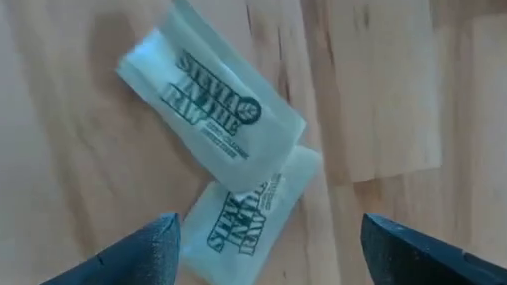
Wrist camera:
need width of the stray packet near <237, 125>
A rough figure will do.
roughly 3 cm
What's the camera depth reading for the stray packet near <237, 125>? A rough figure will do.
roughly 11 cm
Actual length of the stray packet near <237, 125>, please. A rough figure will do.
roughly 7 cm
